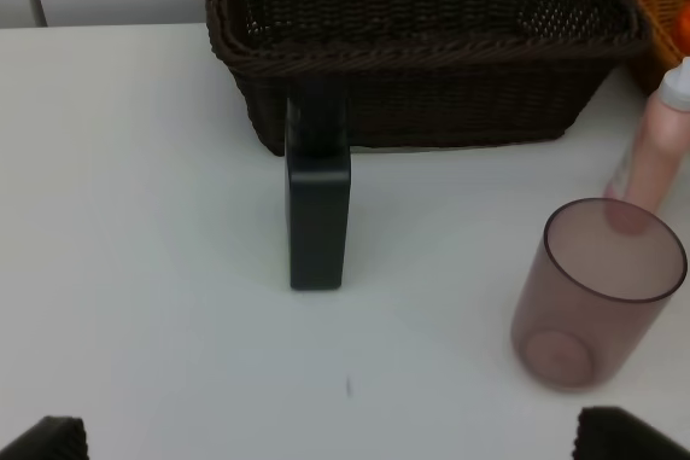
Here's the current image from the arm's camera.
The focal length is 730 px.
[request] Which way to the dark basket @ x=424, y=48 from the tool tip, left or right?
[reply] Right, judging by the image.
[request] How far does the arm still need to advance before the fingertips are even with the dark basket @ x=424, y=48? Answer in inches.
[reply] 15.0 inches along the approach axis.
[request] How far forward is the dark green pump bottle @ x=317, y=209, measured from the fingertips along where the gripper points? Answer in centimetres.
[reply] Roughly 27.7 centimetres ahead of the tips.
